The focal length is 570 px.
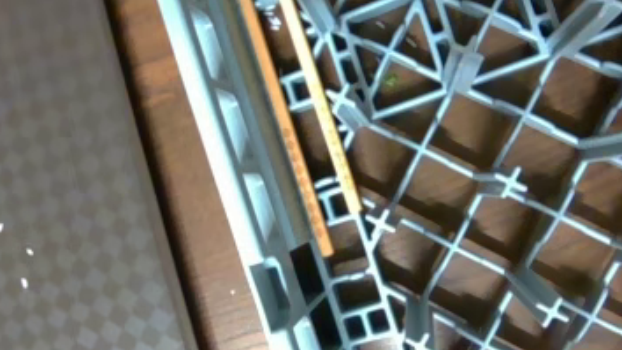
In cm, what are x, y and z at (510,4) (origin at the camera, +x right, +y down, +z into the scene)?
(10.1, -8.6, 30.2)

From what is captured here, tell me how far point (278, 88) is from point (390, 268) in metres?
0.117

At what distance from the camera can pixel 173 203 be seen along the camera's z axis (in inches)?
13.68

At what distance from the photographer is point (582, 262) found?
0.301m

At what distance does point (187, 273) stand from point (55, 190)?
0.102 metres

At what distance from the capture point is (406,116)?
31.4 centimetres

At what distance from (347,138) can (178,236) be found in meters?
0.120

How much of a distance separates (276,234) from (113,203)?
0.141 m

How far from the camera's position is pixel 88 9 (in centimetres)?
35.6

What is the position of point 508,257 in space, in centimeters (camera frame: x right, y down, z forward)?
(10.6, 4.5, 30.9)

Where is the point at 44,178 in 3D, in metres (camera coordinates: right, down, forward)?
(-0.172, 0.002, 0.361)

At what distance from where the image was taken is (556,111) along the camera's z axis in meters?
0.306

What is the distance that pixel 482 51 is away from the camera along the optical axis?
12.07 inches

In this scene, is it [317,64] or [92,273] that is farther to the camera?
[92,273]

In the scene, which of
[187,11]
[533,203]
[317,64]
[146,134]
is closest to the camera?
[187,11]

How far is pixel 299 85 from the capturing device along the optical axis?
32.2cm

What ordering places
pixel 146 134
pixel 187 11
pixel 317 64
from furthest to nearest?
pixel 146 134
pixel 317 64
pixel 187 11

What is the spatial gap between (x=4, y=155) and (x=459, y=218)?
28.9cm

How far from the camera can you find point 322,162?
0.320 meters

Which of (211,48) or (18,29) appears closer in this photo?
(211,48)

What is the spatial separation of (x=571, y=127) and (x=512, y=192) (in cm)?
4.7

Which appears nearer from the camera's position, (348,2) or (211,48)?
(211,48)

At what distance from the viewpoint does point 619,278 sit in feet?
0.978
